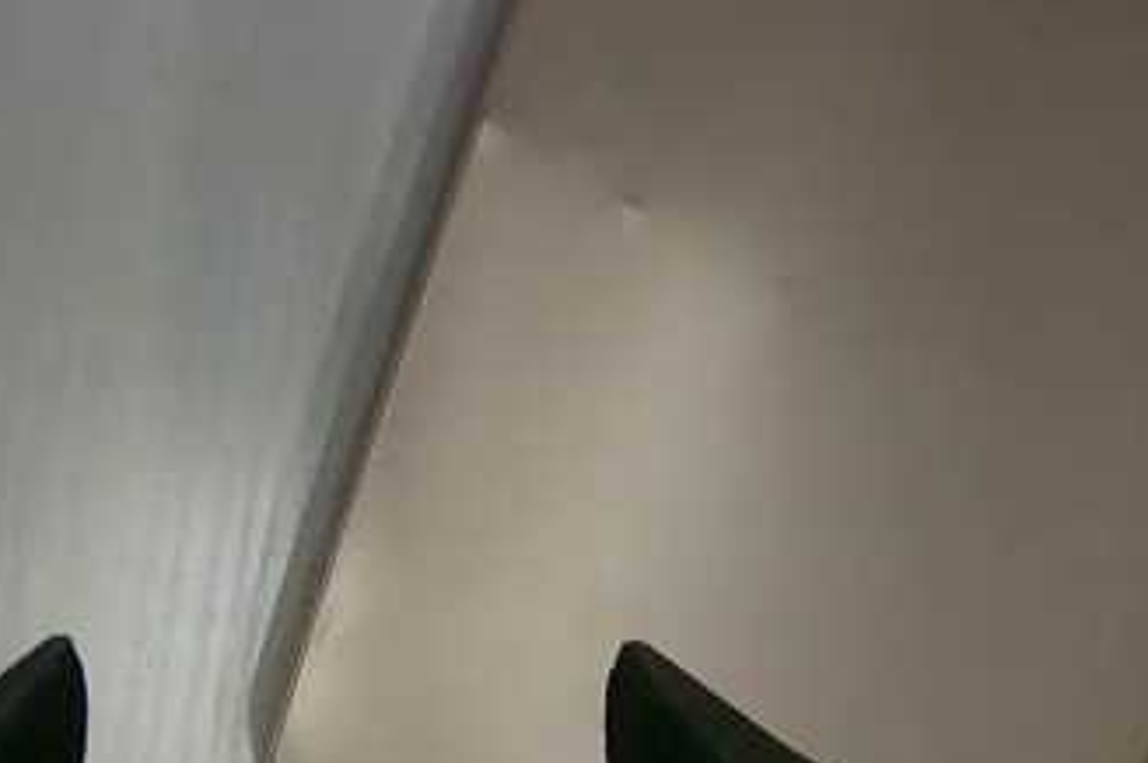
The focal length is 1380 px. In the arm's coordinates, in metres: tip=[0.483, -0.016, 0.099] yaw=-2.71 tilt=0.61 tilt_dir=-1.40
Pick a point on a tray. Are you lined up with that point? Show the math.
Tray: at (950, 292)
Where the gripper would land if it went straight down: (258, 480)
Gap right in the image ≈ 0.120 m
Gap up in the image ≈ 0.029 m
Image right, in the arm's axes = (cos(yaw), sin(yaw)) = (cos(-2.71), sin(-2.71)) = (-0.908, -0.418)
Image up, in the arm's axes = (-sin(yaw), cos(yaw)) = (0.418, -0.908)
Move = gap right × image right + gap up × image up = 0.120 × (-0.908, -0.418) + 0.029 × (0.418, -0.908) = (-0.097, -0.076) m
New position = tip + move = (0.483, -0.016) + (-0.097, -0.076) = (0.386, -0.092) m
Length of the move = √((-0.097)² + (-0.076)²) = 0.123 m
Lined up (within 0.02 m)? 0.123 ≥ 0.02, so no
